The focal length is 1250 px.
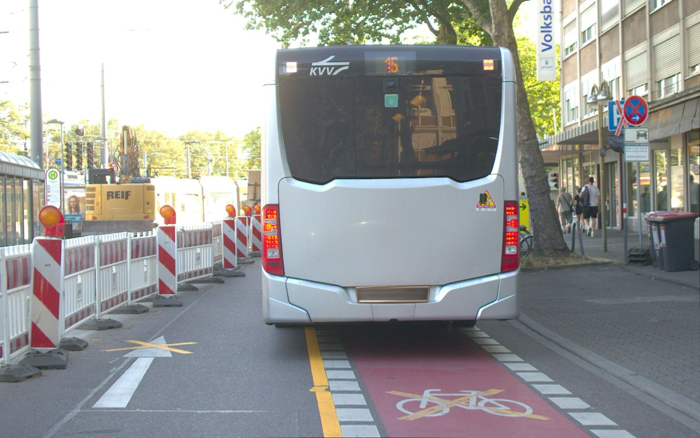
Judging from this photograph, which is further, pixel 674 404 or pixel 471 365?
pixel 471 365

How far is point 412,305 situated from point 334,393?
1591 millimetres

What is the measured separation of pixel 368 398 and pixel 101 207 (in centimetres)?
3613

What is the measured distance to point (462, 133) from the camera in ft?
38.1

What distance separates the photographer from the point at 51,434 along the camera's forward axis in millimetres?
8267

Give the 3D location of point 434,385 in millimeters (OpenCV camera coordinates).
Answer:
(740, 1455, 10684)

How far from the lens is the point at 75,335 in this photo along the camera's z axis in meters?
12.9

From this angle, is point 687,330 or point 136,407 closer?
point 136,407

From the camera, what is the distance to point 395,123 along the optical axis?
11.6 metres

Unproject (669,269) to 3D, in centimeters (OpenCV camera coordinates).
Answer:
(604, 102, 2342)

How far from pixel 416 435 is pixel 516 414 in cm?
124

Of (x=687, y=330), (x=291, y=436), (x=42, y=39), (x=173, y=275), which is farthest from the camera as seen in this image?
(x=42, y=39)

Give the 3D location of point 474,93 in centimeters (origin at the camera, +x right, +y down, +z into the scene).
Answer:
(117, -111, 1159)

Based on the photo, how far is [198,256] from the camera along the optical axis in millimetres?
21989

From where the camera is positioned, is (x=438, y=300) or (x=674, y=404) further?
(x=438, y=300)

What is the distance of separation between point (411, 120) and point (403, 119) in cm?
9

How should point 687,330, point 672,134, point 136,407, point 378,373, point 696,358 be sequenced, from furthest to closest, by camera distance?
1. point 672,134
2. point 687,330
3. point 696,358
4. point 378,373
5. point 136,407

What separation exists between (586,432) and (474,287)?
3.26m

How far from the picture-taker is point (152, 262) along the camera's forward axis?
18.2 m

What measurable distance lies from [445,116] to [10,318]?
430 centimetres

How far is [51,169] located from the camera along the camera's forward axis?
38353 mm

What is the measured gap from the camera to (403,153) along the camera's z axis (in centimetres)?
1158

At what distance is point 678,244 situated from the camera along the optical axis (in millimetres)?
22767
